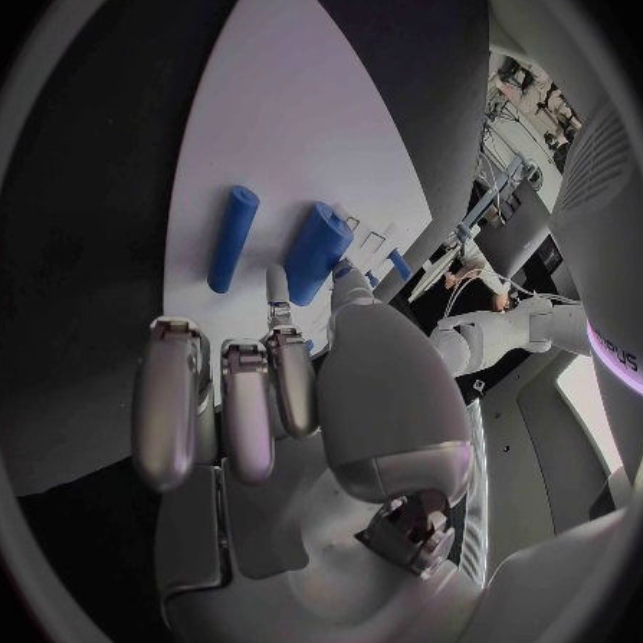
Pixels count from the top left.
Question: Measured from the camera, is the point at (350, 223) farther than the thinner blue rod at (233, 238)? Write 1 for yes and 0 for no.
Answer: 1

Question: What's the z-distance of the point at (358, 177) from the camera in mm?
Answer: 124

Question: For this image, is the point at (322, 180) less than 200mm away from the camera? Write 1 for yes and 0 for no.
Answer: 1

